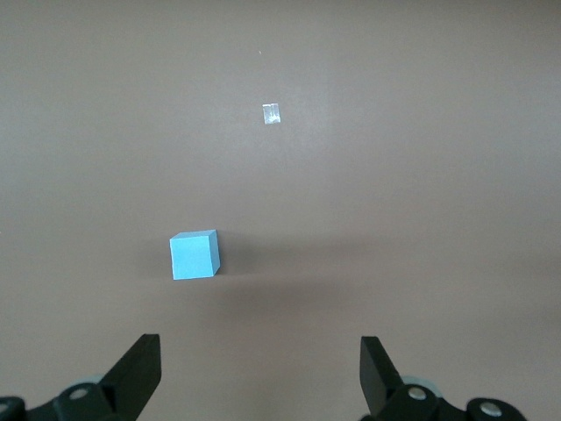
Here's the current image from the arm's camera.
the surface at (14,339) depth - 0.568 m
the surface at (149,317) depth estimate - 0.568 m
measured depth of the surface at (223,128) - 0.525 m
camera distance difference the surface at (541,349) vs the surface at (174,61) - 0.078 m
distance between the surface at (541,349) and the surface at (174,61) - 0.775 m
